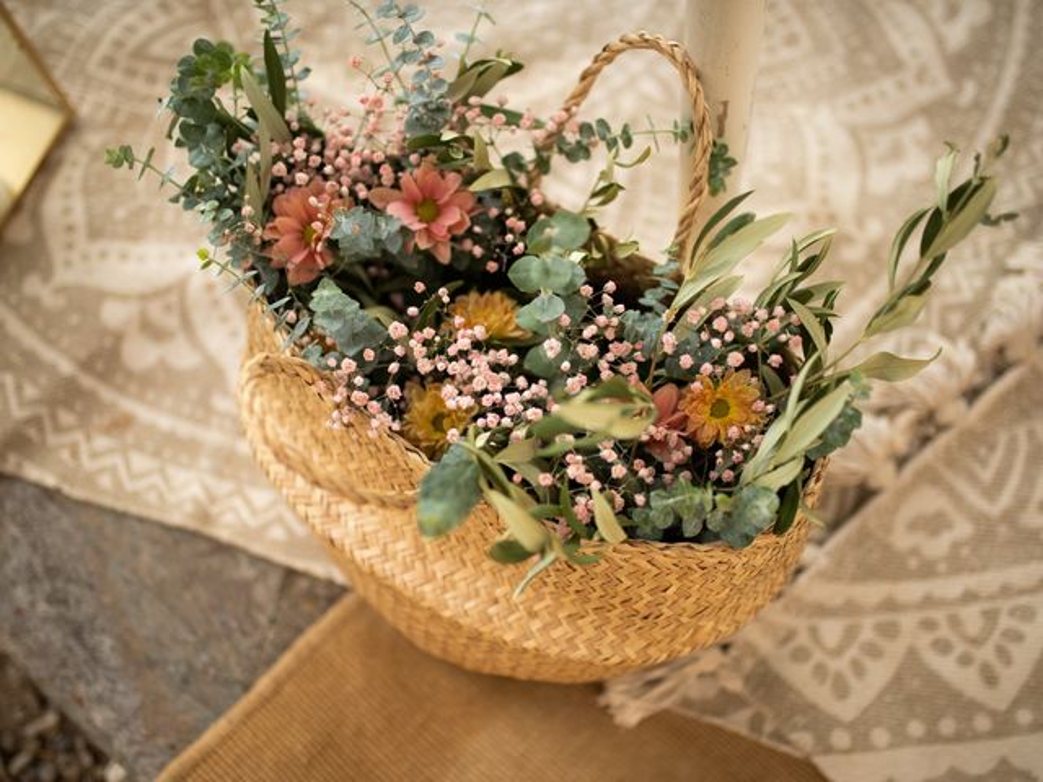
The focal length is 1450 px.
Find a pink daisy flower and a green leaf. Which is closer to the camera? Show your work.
Pink daisy flower: pixel (429, 207), depth: about 86.7 cm
Green leaf: pixel (608, 411), depth: about 67.6 cm
Depths: 67.6 < 86.7
Closer to the camera: green leaf
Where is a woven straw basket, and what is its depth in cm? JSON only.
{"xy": [455, 566], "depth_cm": 88.3}
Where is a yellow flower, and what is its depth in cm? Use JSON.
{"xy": [721, 406], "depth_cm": 80.4}
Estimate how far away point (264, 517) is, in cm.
115.0
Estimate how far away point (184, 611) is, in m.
1.121
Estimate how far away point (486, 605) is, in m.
0.875
